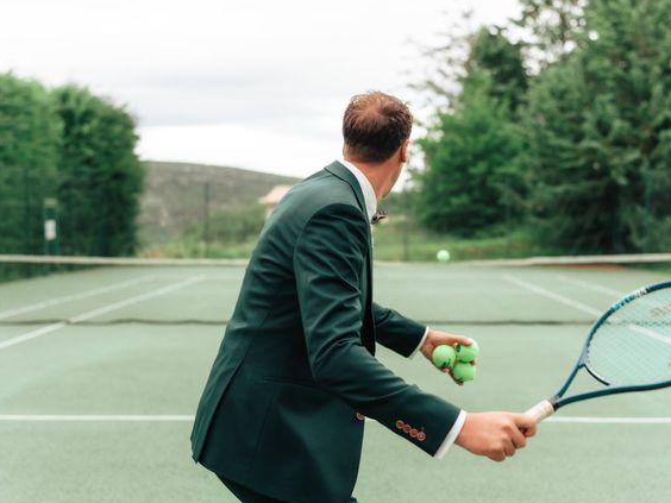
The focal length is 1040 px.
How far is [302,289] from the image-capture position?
228 centimetres

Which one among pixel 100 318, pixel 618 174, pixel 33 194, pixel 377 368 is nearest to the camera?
pixel 377 368

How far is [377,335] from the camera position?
319cm

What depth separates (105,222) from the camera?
78.9 ft

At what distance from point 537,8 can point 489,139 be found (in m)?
10.9

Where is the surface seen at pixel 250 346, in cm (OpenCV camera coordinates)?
(-20, 22, 246)

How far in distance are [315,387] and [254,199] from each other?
45237 mm

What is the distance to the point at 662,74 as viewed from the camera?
2442cm

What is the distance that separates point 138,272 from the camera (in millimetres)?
23516

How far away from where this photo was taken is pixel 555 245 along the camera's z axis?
88.6 feet

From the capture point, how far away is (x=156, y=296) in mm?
16510

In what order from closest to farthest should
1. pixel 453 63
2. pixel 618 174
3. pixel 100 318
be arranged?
pixel 100 318 < pixel 618 174 < pixel 453 63

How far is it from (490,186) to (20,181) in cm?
1639

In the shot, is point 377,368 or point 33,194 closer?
point 377,368

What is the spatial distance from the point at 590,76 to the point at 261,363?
78.0 feet

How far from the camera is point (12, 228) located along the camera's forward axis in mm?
18939

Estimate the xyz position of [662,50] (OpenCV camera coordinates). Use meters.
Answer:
(7.59, -4.67, 24.21)

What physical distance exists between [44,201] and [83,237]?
310cm

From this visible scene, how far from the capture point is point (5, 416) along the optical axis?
683cm

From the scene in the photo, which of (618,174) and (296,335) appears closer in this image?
(296,335)

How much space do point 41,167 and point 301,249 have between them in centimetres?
1904

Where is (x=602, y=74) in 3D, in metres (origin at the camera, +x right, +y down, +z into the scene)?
(6.28, -4.17, 24.51)

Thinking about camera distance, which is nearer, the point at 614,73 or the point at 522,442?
the point at 522,442
